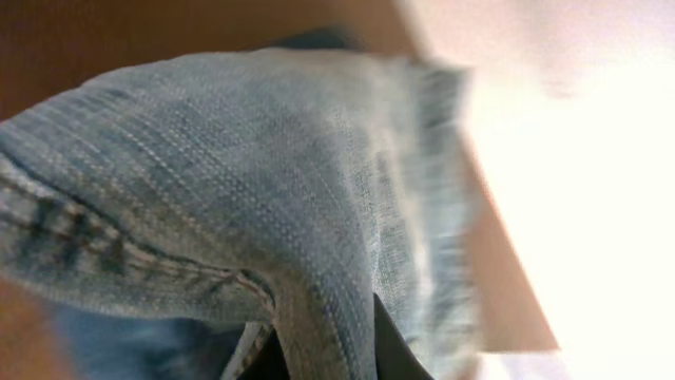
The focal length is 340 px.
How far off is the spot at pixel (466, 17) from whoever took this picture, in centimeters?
~42.9 cm

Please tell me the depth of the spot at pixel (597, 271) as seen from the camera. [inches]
~20.5 in

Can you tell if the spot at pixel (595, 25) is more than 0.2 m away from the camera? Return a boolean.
True

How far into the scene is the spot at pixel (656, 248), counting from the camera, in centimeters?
~46.0 cm

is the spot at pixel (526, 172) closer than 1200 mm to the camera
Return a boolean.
True

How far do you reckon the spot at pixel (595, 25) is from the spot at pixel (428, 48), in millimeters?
~187 mm

